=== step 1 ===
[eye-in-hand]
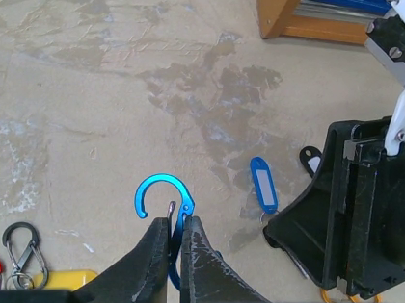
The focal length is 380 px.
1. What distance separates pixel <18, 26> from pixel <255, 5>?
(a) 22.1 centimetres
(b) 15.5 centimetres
a
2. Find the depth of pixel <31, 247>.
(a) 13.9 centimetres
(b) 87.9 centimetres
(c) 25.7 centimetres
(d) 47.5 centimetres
c
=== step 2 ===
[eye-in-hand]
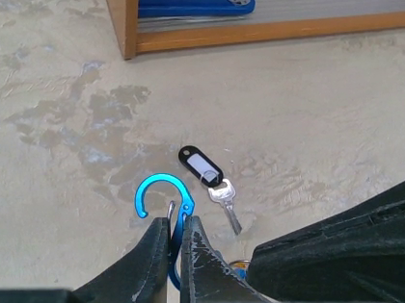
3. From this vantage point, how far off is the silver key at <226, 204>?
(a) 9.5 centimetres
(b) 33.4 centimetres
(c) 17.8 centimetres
b
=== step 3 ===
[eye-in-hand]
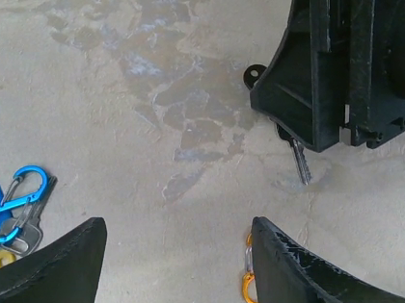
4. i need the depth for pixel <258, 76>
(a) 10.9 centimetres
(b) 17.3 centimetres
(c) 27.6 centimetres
c
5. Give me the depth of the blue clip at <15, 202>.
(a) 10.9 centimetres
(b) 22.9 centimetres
b
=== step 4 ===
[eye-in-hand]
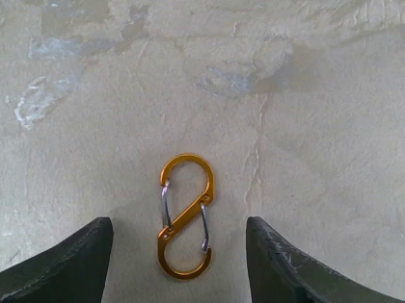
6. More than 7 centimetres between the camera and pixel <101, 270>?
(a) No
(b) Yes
b
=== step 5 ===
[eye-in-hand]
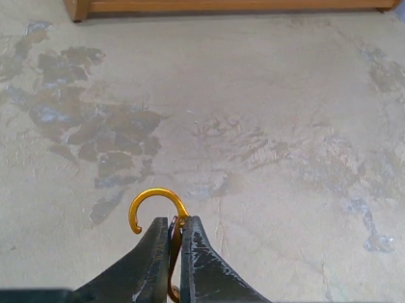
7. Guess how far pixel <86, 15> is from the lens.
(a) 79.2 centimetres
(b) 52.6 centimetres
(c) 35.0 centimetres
c
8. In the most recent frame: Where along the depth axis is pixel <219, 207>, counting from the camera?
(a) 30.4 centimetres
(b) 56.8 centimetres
a
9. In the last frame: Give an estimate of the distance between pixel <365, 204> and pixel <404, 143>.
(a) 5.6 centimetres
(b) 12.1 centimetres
b
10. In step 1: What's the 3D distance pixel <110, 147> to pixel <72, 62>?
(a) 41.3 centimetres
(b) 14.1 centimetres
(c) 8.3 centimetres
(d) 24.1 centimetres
c
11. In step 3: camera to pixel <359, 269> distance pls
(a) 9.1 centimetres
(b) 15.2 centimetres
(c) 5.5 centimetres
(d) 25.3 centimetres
d
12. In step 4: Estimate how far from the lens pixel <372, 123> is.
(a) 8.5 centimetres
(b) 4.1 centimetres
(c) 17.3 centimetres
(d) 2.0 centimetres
c
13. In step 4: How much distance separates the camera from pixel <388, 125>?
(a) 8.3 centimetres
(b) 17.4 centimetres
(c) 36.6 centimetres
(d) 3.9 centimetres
b
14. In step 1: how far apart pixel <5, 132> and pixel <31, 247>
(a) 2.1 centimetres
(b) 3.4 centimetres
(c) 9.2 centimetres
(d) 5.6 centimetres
c
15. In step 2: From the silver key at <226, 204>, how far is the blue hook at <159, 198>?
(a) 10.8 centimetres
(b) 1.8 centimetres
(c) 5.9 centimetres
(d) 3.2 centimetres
c
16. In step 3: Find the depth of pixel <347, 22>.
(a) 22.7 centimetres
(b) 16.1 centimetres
b
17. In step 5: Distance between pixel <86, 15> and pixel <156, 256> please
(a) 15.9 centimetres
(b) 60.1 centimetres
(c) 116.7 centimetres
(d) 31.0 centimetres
d
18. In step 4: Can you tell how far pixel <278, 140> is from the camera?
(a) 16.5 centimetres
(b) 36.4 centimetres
a
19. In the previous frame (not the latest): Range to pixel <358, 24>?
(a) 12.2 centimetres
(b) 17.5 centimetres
b
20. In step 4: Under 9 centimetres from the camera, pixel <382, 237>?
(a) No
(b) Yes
a
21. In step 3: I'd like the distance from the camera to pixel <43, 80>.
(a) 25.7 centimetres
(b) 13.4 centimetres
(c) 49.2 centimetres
a
